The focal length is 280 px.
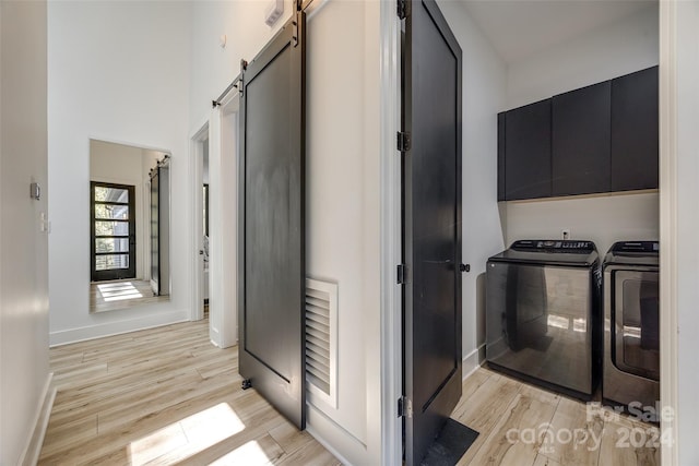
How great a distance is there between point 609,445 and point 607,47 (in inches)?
111

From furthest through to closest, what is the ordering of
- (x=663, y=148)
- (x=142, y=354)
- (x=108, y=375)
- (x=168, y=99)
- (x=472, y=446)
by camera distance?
(x=168, y=99)
(x=142, y=354)
(x=108, y=375)
(x=472, y=446)
(x=663, y=148)

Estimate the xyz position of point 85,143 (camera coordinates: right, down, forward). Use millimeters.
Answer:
(-2733, -928, 2891)

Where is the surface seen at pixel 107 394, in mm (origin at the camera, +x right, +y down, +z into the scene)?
(-1679, 1122, 1936)

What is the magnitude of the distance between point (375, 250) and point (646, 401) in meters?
1.89

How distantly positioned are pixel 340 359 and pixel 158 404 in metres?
1.35

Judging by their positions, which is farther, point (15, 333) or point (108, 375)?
point (108, 375)

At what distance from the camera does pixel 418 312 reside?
4.28 ft

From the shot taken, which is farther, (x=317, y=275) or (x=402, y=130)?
(x=317, y=275)

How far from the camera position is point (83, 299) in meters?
2.91

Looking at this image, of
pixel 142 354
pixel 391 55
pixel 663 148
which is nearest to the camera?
pixel 663 148

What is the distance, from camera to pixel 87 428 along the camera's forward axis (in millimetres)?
1601

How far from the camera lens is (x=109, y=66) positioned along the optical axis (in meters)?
3.04

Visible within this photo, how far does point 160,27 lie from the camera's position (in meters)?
3.33

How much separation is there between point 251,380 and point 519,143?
9.48 ft

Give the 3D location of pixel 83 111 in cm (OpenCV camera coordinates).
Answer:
(-275, -125, 288)

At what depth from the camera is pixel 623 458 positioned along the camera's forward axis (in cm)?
137

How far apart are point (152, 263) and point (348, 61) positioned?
3325 mm

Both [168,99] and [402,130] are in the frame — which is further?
[168,99]

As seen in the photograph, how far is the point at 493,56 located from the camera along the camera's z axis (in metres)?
2.49

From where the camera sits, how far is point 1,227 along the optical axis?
1041mm

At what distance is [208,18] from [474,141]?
3010 mm

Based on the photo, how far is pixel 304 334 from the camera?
1535mm
